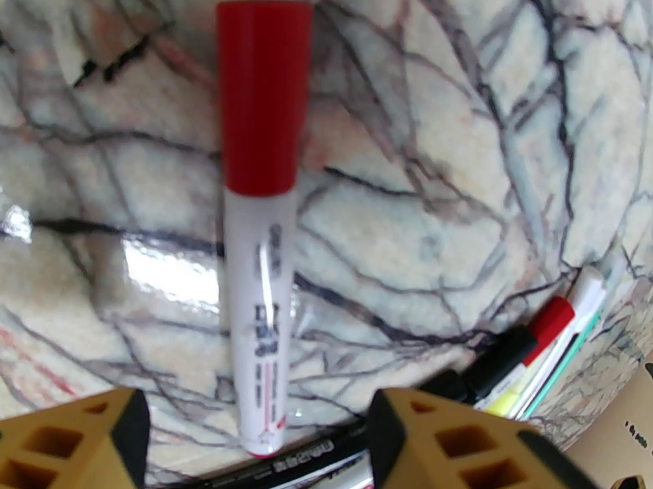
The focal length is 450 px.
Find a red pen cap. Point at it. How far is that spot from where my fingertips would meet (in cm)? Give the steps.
Where the fingertips would meet: pixel (238, 394), depth ≈ 9.2 cm
Red pen cap: pixel (264, 36), depth ≈ 7.3 cm
Forward = object depth − fingertip depth = 7.3 − 9.2 = -1.9 cm
Right of the fingertips ≈ 0.6 cm
Down from the fingertips ≈ -7.2 cm
Distance = √(forward² + right² + down²) = √((-1.9)² + 0.6² + (-7.2)²) = 7.5 cm
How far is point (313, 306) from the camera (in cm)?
12.6
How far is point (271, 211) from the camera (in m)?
0.090
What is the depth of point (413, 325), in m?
0.147
